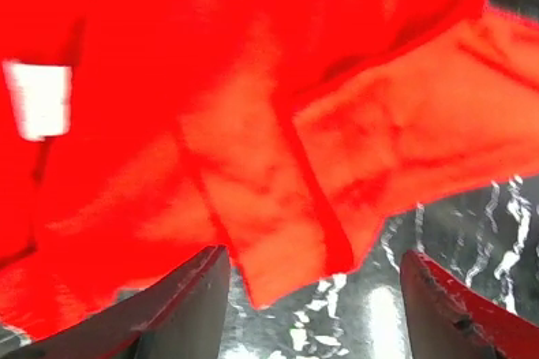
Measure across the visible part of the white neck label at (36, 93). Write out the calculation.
Real size ~ 2.7 cm
Edges: (34, 141), (38, 65)
Size in the image = sqrt((38 - 34)**2 + (141 - 65)**2) = 76 px
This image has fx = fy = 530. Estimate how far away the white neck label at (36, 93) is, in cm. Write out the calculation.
Distance from the camera = focal length * real size / size in the image = 530 * 2.7 / 76 = 18.8 cm
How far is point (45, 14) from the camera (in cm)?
19.5
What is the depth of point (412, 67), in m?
0.266
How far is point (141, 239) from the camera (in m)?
0.234
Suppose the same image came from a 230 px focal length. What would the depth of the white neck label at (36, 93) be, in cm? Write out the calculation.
Distance from the camera = focal length * real size / size in the image = 230 * 2.7 / 76 = 8.2 cm
